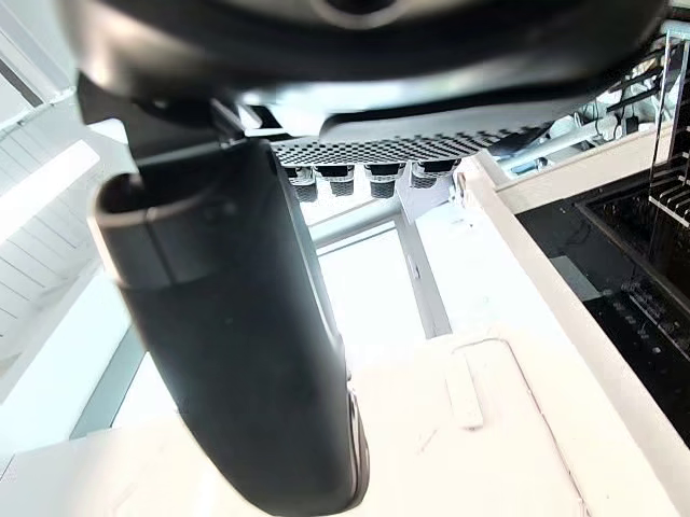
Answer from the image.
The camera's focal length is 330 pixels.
(1) Report the depth value at the spot at [494, 361]. Reply in plain English.
Solution: Measured from the camera, the spot at [494, 361] is 103.0 centimeters away.
(2) Depth estimate for the spot at [649, 407], please. Reply in plain English.
Solution: The spot at [649, 407] sits 35.3 centimeters from the camera.
(3) Which has the lower depth value, the spot at [292, 423] or the spot at [412, 399]? Reply in plain English.
Solution: Depth-wise, of the spot at [292, 423] and the spot at [412, 399], the nearer is the spot at [292, 423].
(4) which of the spot at [453, 445] and the spot at [12, 293] does the camera see from farther away
Reply in plain English.
Solution: From the camera's viewpoint, the farther of the spot at [453, 445] and the spot at [12, 293] is the spot at [12, 293].
